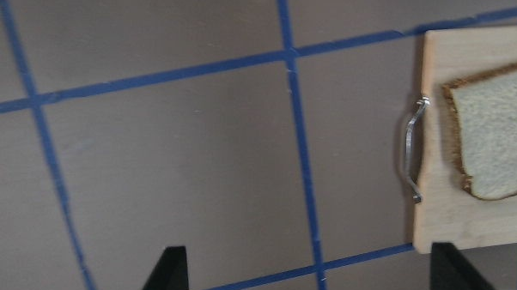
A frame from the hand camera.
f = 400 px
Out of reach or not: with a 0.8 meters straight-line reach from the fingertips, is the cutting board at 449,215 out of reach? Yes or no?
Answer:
No
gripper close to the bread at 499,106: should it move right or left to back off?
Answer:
Left
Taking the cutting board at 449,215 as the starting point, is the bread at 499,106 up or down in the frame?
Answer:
Up
